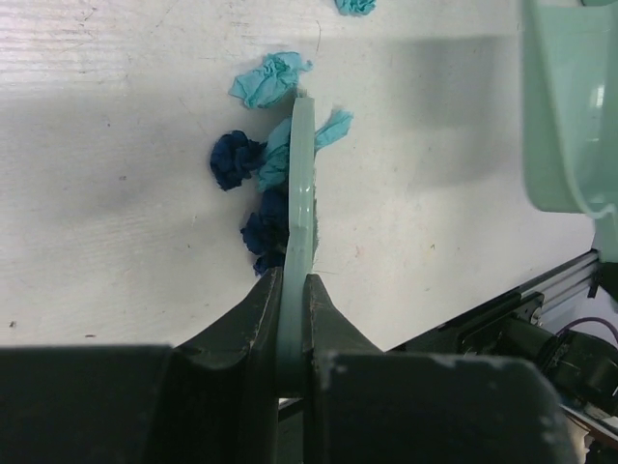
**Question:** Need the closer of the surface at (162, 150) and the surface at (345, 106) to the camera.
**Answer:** The surface at (162, 150) is the nearer one.

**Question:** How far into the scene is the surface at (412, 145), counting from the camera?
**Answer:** Approximately 12.9 inches.

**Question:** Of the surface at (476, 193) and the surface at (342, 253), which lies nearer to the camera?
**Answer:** The surface at (342, 253) is the nearer one.

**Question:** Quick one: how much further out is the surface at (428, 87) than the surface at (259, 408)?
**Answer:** Around 9.9 inches, I think.

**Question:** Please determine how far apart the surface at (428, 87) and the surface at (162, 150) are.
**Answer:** Somewhere around 8.7 inches.

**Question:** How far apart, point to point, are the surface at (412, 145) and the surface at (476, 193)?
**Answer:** 4.7 inches or so.

